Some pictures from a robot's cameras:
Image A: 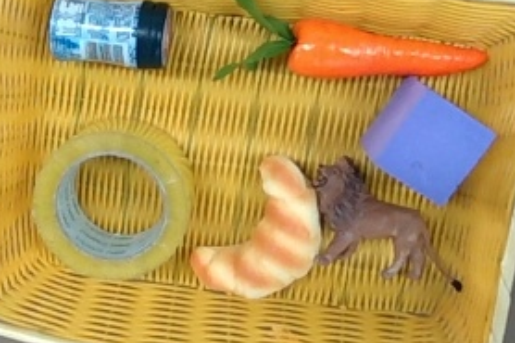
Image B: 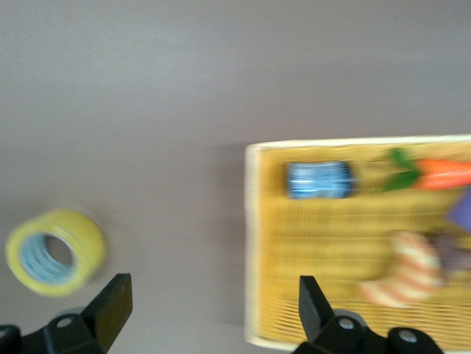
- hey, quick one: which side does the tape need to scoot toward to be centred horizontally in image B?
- Right.
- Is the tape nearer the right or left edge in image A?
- Left.
